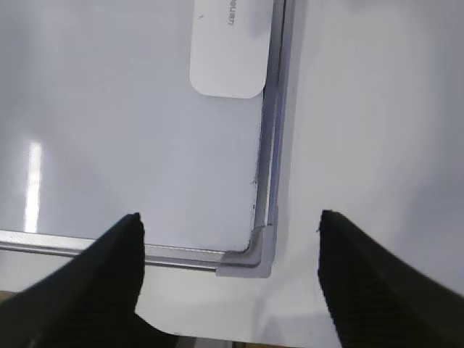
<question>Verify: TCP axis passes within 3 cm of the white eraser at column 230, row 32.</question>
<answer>No.</answer>
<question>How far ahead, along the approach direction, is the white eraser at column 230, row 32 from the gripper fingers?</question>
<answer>19.6 cm.</answer>
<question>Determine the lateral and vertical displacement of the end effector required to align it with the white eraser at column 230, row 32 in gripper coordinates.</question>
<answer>Right 0.4 cm, then up 4.9 cm.</answer>
